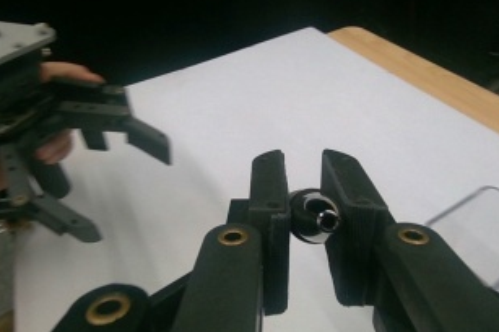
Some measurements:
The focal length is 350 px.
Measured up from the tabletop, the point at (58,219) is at 0.11 meters.
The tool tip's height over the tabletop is 0.19 meters.
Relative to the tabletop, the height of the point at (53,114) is 0.13 meters.
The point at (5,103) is 0.15 meters above the tabletop.
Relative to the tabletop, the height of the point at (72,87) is 0.14 meters.
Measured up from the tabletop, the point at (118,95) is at 0.13 meters.
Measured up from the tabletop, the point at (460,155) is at 0.00 meters.
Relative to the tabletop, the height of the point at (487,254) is 0.06 meters.
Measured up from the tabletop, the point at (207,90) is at 0.00 meters.
